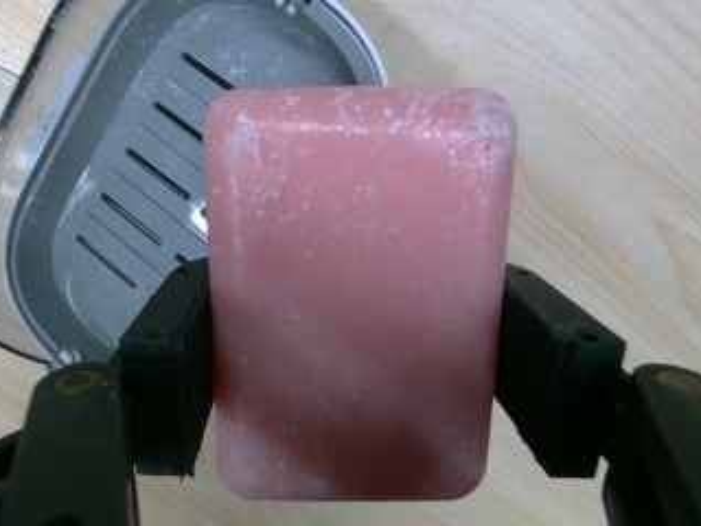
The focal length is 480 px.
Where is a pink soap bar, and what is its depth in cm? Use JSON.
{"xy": [358, 174], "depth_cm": 7.3}
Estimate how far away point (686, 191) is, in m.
0.17
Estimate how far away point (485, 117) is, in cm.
7.1
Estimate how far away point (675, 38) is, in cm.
16.1
